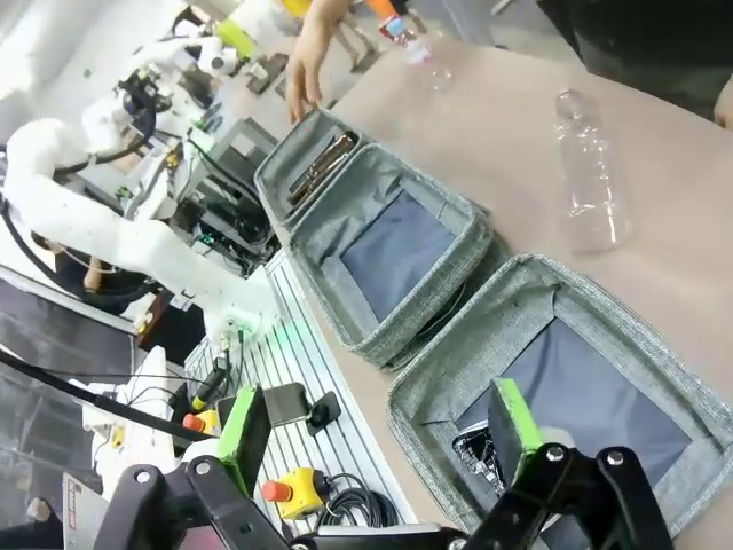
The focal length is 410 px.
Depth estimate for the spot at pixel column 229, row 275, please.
100.4 cm.
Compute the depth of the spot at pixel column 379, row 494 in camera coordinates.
60.3 cm.
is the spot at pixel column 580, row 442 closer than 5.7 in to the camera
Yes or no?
No.
